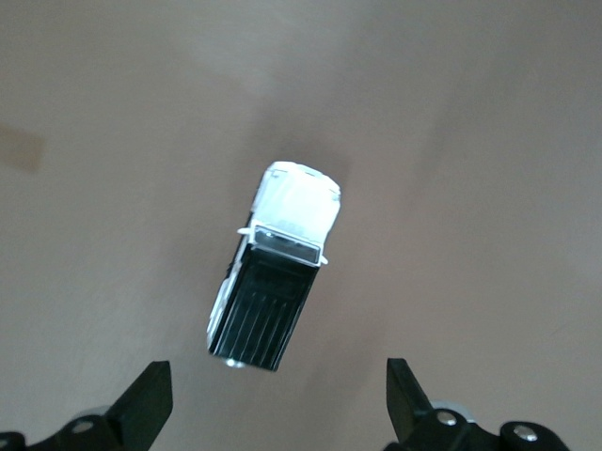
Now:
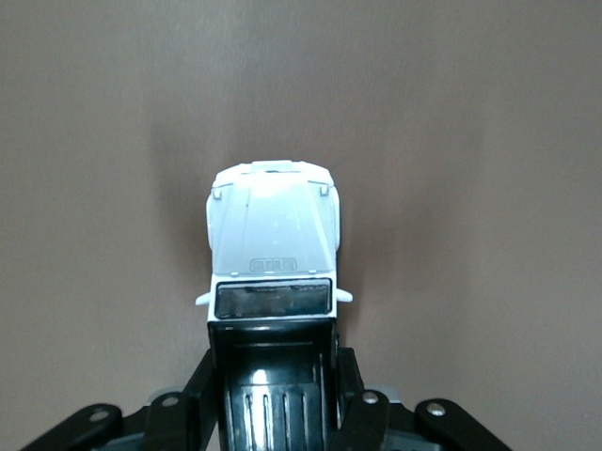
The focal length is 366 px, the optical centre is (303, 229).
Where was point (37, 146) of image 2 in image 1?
[163, 239]
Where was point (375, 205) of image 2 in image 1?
[337, 341]
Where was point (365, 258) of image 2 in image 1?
[318, 367]
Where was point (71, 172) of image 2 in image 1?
[175, 261]
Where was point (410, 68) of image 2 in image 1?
[385, 278]
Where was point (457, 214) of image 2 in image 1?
[378, 361]
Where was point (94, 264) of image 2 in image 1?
[161, 316]
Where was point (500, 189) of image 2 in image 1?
[405, 356]
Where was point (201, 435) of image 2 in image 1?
on the gripper
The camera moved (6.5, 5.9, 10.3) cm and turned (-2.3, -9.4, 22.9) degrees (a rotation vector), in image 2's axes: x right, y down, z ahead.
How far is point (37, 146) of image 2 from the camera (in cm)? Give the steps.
Same point in image 1: (163, 239)
Lens distortion: small
Without the rotation = (163, 239) rotated by (2.3, 9.4, -22.9) degrees = (238, 264)
Parallax in x = 238 - 37 = 201 px
Pixels from centre = 238 - 303 = -65 px
Depth = (focal length * move right - pixels from centre * move ahead) / parallax = (366 * 6.5 - (-65) * 10.3) / 201 = (2379 - (-669.5)) / 201 = 3048.5 / 201 = 15.2 cm
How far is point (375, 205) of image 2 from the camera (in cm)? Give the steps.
Same point in image 1: (337, 341)
Lens distortion: small
Without the rotation = (337, 341) rotated by (2.3, 9.4, -22.9) degrees = (437, 295)
Parallax in y = 295 - 205 = 90 px
Pixels from centre = 295 - 229 = 66 px
Depth = (focal length * move down - pixels from centre * move ahead) / parallax = (366 * 5.9 - 66 * 10.3) / 90 = (2159.4 - 679.8) / 90 = 1479.6 / 90 = 16.4 cm
